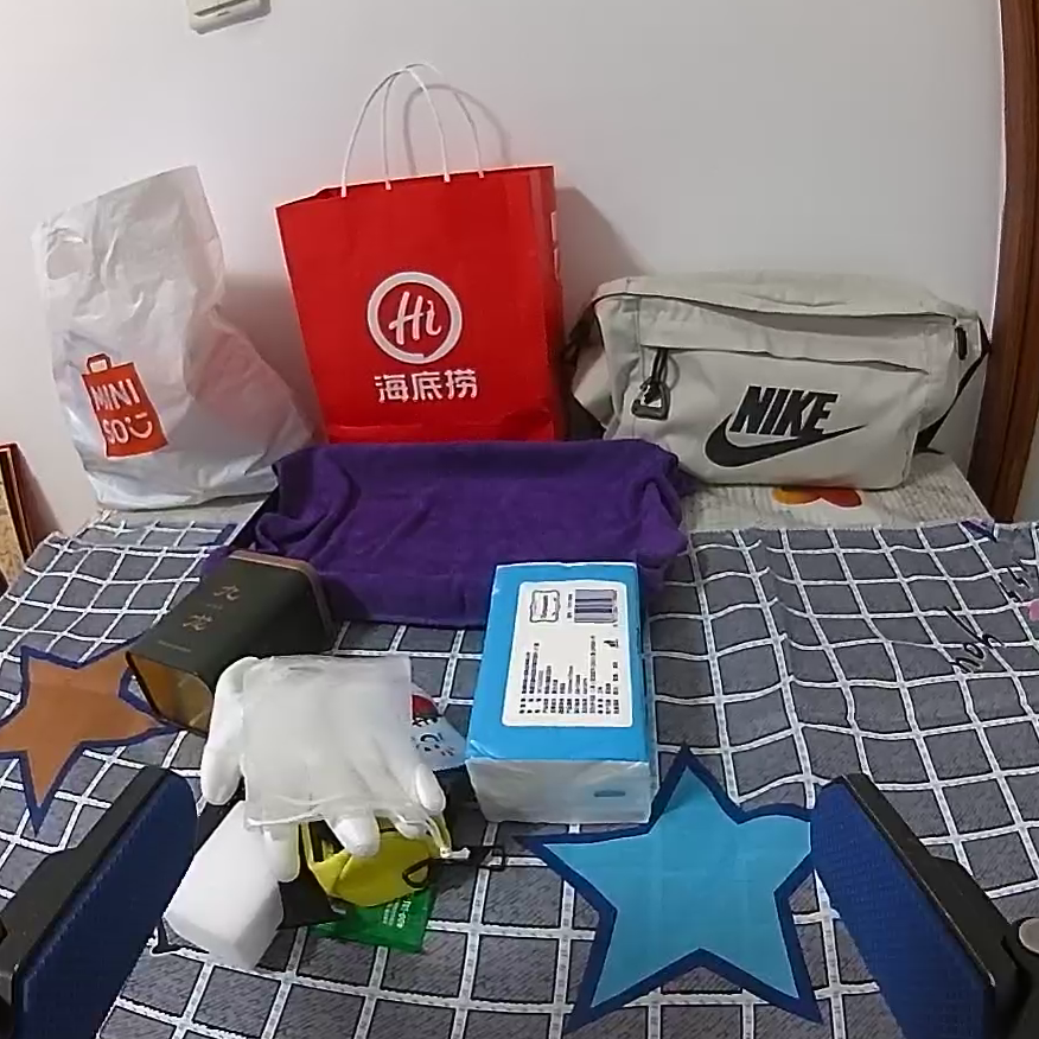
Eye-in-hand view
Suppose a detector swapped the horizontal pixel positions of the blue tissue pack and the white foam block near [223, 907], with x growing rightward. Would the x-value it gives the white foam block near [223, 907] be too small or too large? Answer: too large
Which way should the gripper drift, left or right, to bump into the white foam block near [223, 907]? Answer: left
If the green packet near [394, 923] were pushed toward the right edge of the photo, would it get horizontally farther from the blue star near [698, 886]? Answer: no
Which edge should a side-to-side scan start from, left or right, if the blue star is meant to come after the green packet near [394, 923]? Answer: left
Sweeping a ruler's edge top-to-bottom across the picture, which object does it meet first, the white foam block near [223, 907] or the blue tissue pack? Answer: the blue tissue pack
